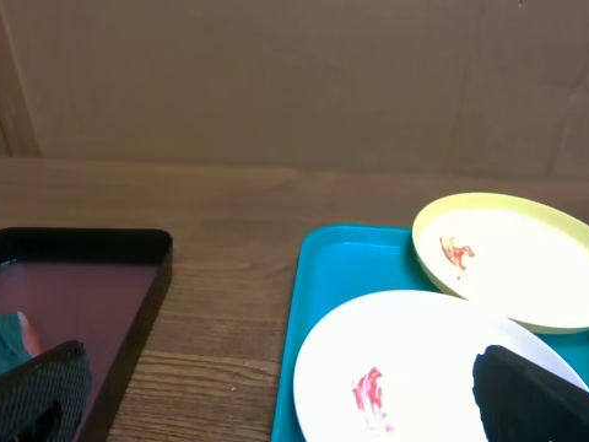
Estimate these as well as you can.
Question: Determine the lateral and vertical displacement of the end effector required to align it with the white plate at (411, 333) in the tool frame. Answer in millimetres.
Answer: right by 102 mm and down by 145 mm

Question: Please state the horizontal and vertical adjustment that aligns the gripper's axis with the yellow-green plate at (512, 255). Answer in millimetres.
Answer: right by 229 mm and down by 132 mm

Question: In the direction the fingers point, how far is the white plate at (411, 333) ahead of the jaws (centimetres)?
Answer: 17.4 cm

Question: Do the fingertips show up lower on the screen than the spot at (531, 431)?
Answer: no

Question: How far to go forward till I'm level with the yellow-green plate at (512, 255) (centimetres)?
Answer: 27.1 cm

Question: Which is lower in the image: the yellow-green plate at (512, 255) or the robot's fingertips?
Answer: the robot's fingertips

